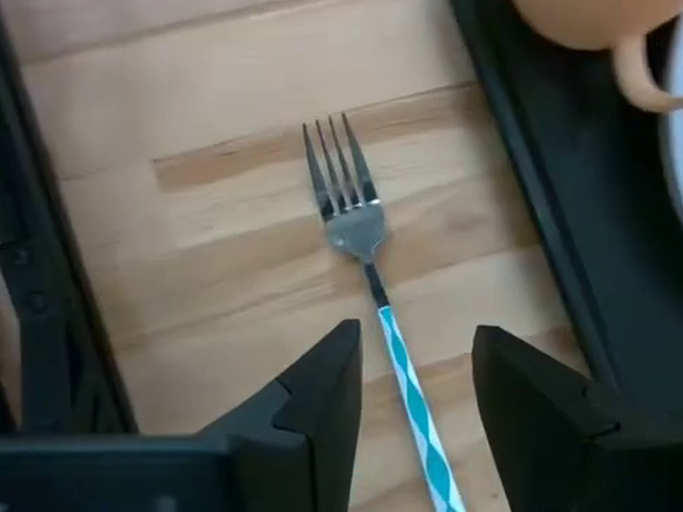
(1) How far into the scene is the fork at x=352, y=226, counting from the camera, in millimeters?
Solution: 225 millimeters
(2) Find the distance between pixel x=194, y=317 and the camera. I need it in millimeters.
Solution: 235 millimeters
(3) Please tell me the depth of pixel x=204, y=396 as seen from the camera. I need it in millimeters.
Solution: 239 millimeters
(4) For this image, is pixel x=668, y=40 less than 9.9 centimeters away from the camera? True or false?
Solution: false
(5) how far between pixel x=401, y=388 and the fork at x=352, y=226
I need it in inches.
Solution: 3.3 inches
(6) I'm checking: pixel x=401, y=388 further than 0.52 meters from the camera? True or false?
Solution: false
